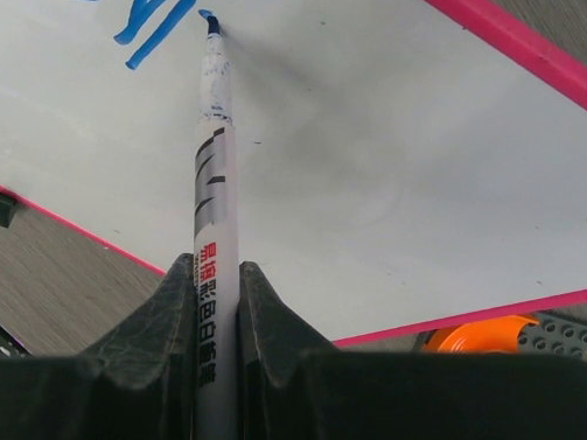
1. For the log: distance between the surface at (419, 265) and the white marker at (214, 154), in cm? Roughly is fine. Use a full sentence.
Going straight from the surface at (419, 265) to the white marker at (214, 154) covers 13 cm.
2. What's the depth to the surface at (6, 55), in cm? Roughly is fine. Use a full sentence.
The surface at (6, 55) is at a depth of 18 cm.
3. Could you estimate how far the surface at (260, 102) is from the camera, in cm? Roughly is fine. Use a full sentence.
Along the camera's viewing axis, the surface at (260, 102) is 16 cm out.
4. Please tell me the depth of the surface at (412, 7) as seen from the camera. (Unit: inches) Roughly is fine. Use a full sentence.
The estimated depth of the surface at (412, 7) from the camera is 5 in.
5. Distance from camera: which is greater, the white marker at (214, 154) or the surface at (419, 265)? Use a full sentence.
Between the surface at (419, 265) and the white marker at (214, 154), the one that lies farther from the camera is the surface at (419, 265).
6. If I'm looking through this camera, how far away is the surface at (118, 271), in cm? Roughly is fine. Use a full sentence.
From the viewpoint of this photo, the surface at (118, 271) is 36 cm away.
